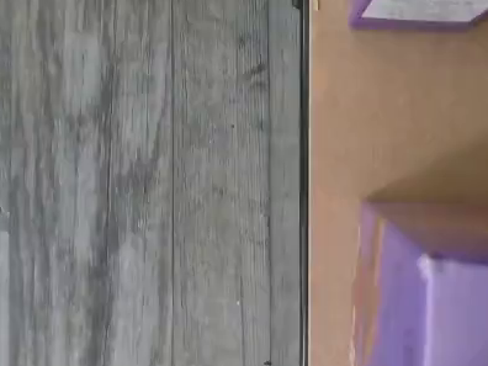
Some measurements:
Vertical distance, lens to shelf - 0.302 meters
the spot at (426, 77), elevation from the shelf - 0.000 meters
